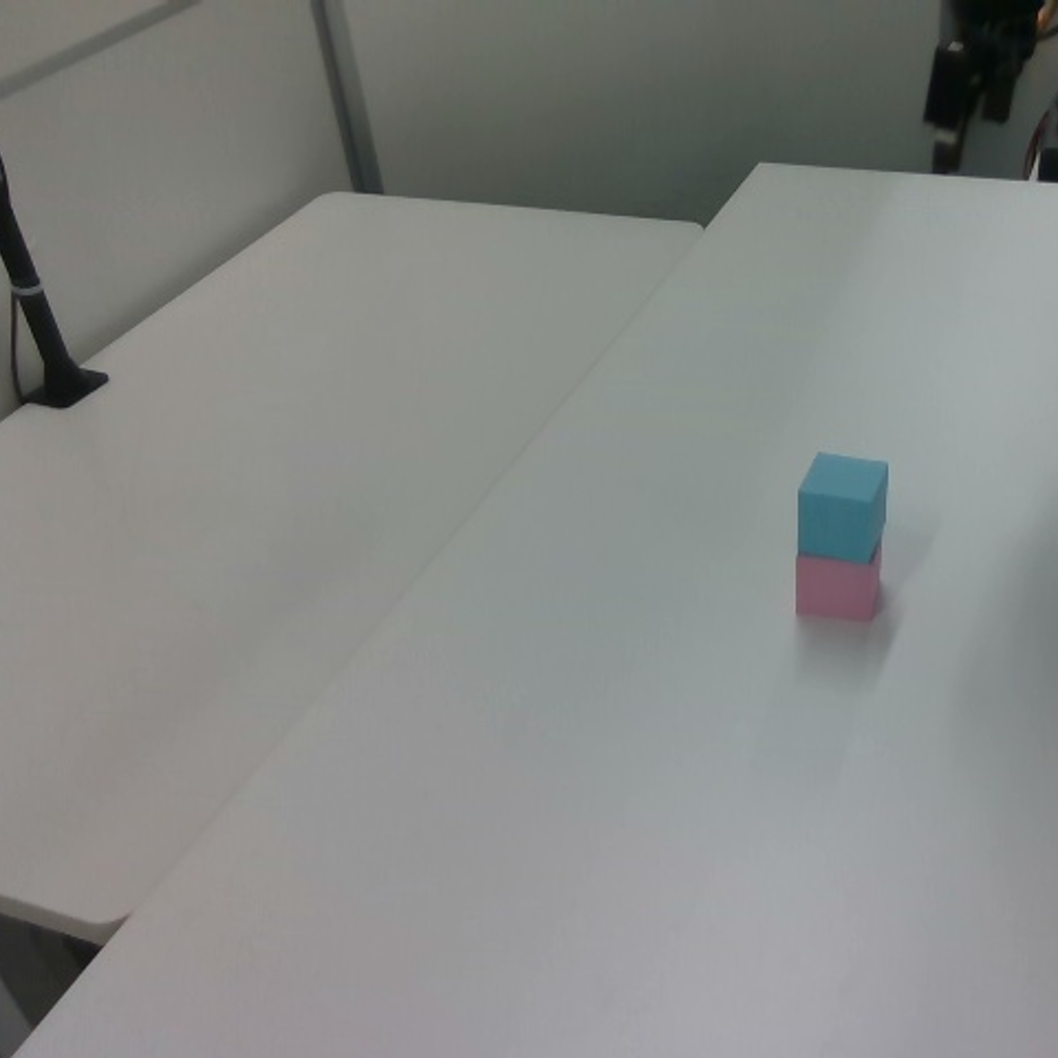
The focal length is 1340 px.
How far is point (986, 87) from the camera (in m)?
1.01
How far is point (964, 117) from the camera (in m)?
1.01
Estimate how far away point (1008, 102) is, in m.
1.09
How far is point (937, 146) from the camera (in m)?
1.04
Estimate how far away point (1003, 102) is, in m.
1.09
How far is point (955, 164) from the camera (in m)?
1.04
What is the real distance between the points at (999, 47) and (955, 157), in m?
0.09
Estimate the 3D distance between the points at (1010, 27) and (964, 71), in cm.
7.9
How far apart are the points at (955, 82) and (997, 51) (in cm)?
5.0
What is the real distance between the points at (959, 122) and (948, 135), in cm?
2.8
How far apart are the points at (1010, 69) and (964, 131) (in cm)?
9.5
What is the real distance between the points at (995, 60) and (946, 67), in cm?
4.8
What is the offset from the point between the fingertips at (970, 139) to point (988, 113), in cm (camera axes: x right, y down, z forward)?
2.0, -2.9, 2.6
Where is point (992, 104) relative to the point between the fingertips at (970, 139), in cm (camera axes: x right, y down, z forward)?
2.2, -3.4, 1.9
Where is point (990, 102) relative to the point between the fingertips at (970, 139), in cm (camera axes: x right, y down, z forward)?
2.0, -3.6, 1.9
